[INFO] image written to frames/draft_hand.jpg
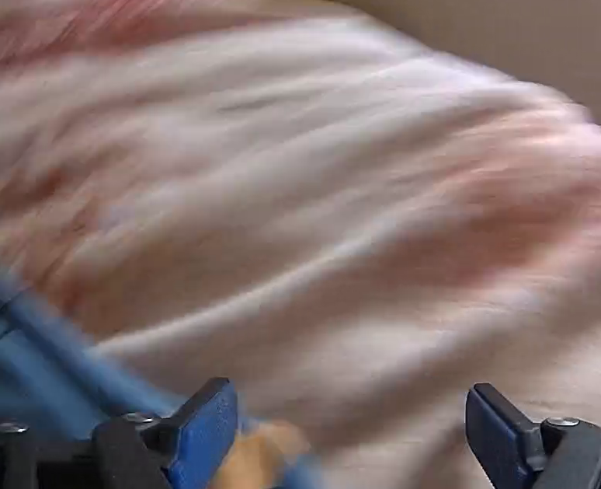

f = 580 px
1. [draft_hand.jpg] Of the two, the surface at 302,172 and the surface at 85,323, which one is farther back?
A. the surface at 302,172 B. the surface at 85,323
A
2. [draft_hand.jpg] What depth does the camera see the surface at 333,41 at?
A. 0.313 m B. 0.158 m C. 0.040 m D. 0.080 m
A
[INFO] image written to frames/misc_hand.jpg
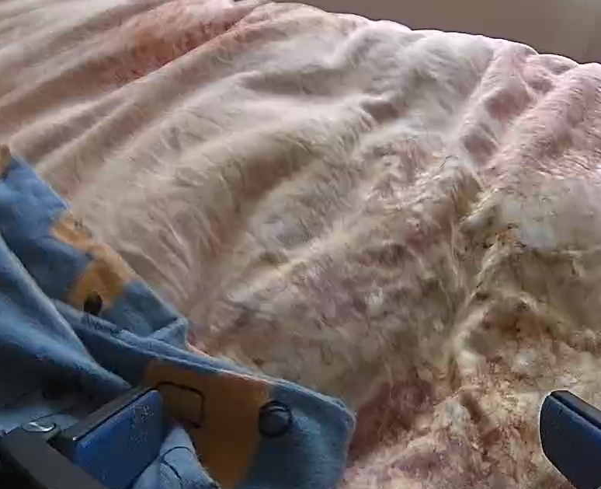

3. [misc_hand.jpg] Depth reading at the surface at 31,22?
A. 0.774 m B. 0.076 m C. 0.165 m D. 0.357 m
D
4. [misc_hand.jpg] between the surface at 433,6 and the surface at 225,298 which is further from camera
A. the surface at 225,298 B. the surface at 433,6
B
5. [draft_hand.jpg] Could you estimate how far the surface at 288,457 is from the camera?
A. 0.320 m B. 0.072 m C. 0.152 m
C
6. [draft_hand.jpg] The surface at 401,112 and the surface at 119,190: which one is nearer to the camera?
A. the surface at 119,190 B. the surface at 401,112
A
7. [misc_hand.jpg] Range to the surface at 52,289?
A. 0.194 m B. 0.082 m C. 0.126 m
A
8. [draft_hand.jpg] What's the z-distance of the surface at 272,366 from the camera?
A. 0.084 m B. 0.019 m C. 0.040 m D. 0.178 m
D
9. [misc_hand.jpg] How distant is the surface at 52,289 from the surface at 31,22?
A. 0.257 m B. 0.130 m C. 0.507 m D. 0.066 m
A
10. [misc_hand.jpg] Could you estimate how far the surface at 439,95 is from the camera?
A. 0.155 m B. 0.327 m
B
